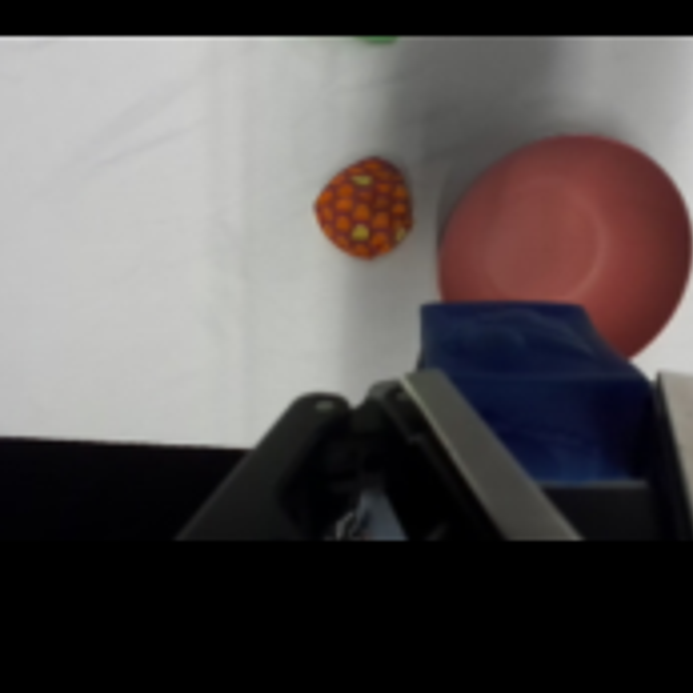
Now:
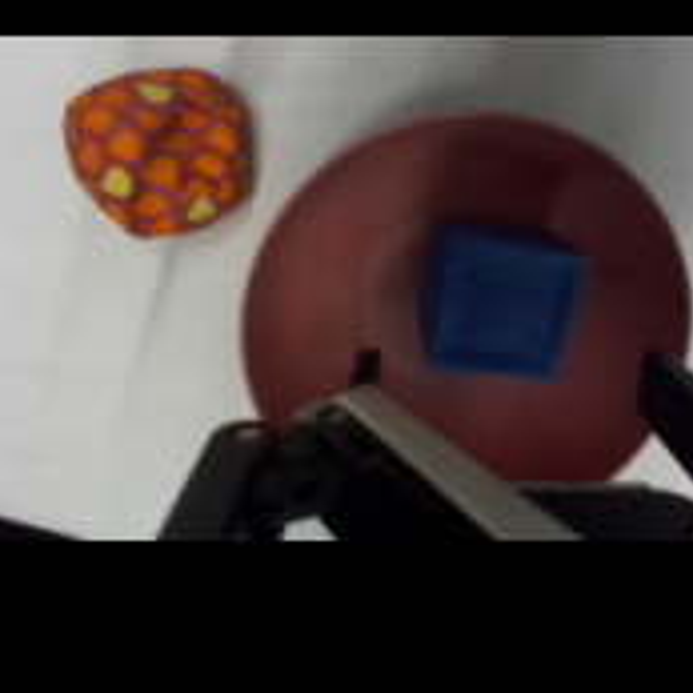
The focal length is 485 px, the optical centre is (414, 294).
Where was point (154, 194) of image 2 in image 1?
[379, 234]
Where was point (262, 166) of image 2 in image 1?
[410, 200]
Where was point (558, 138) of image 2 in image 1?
[585, 139]
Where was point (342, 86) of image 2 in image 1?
[445, 139]
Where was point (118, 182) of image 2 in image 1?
[361, 232]
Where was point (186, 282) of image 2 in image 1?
[382, 280]
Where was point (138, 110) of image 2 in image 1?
[359, 191]
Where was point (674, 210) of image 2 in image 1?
[670, 148]
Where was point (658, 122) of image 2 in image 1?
[643, 97]
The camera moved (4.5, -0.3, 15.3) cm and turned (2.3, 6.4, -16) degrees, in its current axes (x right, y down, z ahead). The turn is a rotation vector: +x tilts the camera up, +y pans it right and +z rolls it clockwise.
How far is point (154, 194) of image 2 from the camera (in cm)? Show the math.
Same point in image 1: (379, 234)
Lens distortion: small
Without the rotation = (379, 234) rotated by (-2.3, -6.4, 16) degrees = (340, 238)
Shift in x = 340 - 154 = 186 px
Pixels from centre = 340 - 414 = -74 px
Depth = (focal length * move right - pixels from centre * move ahead) / shift = (485 * 4.5 - (-74) * 15.3) / 186 = (2182.5 - (-1132.2)) / 186 = 3314.7 / 186 = 17.8 cm
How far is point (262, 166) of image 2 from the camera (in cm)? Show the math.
Same point in image 1: (410, 200)
Lens distortion: small
Without the rotation = (410, 200) rotated by (-2.3, -6.4, 16) degrees = (380, 214)
Shift in x = 380 - 262 = 118 px
Pixels from centre = 380 - 414 = -34 px
Depth = (focal length * move right - pixels from centre * move ahead) / shift = (485 * 4.5 - (-34) * 15.3) / 118 = (2182.5 - (-520.2)) / 118 = 2702.7 / 118 = 22.9 cm
